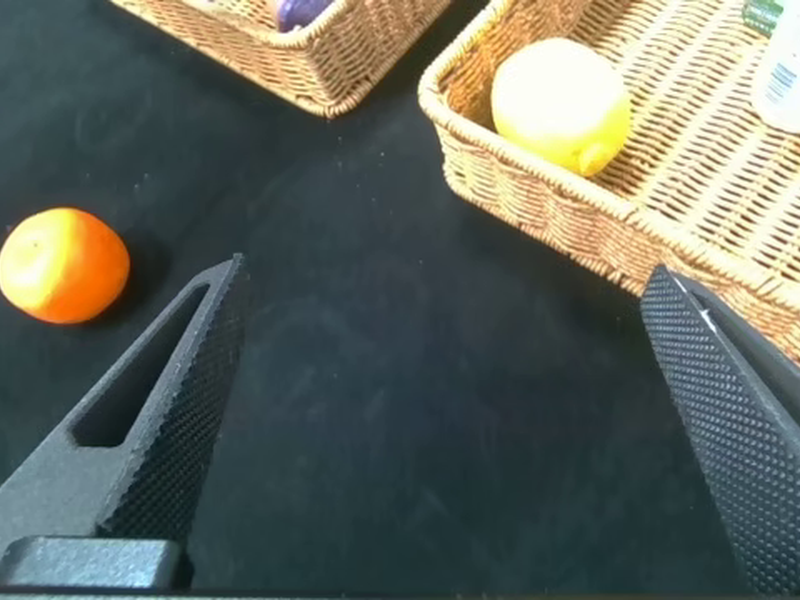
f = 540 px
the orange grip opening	7.5 centimeters
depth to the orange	32.9 centimeters
